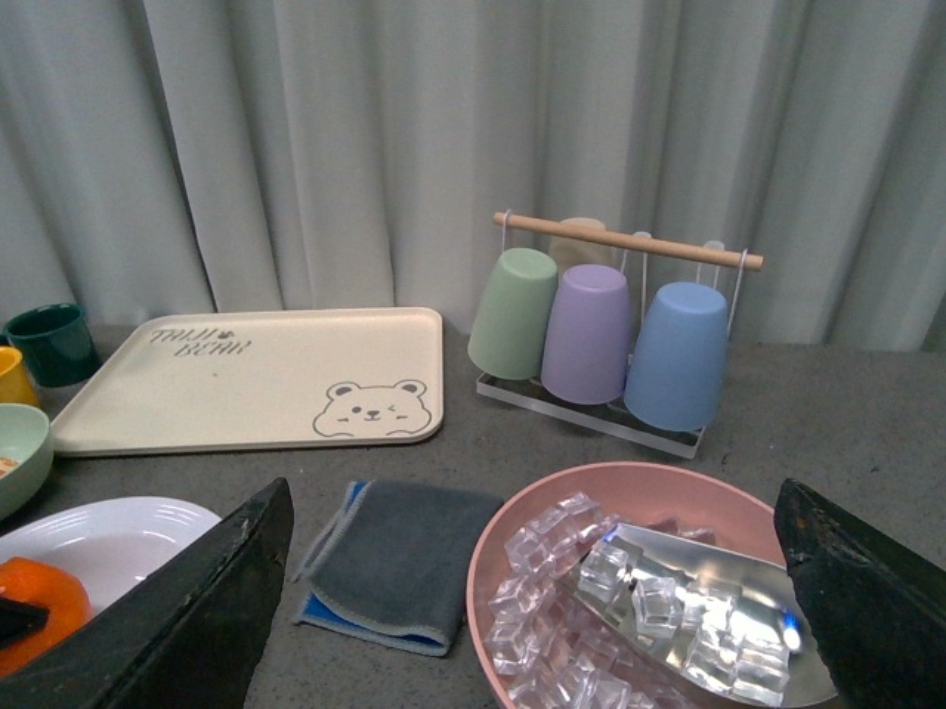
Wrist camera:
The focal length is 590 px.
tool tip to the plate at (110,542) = 44.1 cm
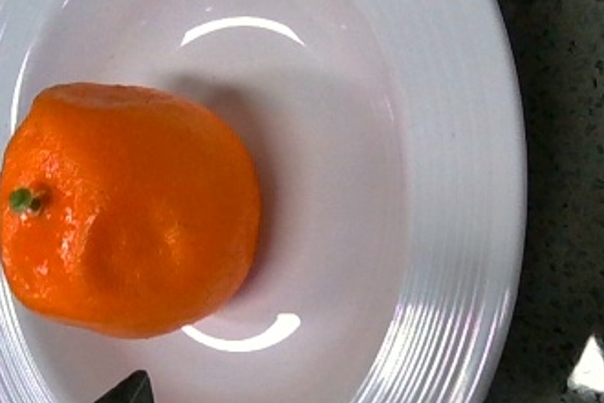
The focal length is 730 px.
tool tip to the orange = 10.5 cm
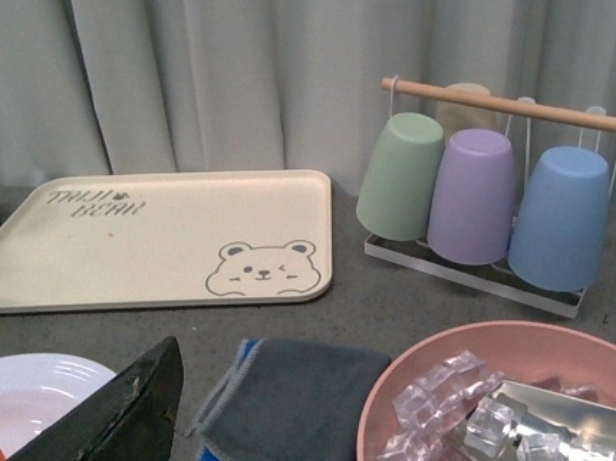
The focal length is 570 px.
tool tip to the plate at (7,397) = 44.1 cm
